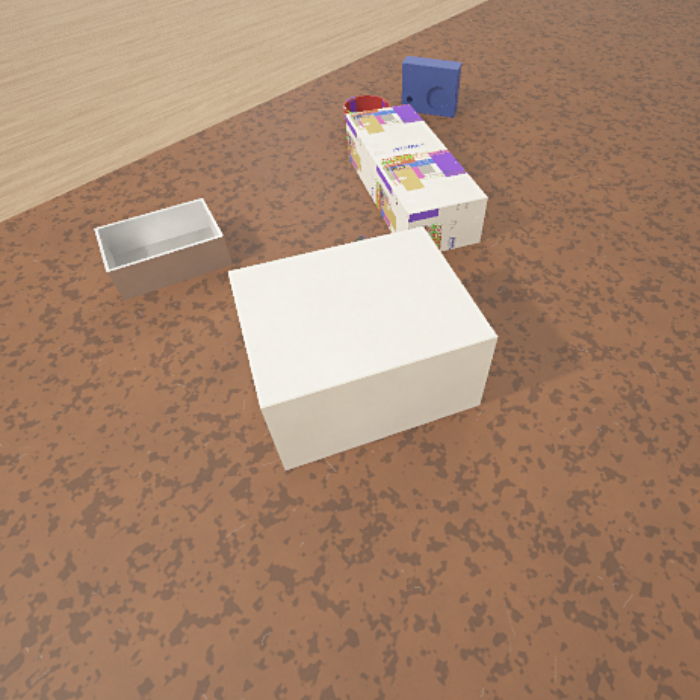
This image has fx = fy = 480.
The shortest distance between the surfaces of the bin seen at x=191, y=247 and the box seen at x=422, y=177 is 149 millimetres.
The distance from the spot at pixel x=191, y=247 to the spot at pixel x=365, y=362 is 221 millimetres.
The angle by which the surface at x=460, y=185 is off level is 0 degrees.
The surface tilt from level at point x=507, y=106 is 0 degrees.
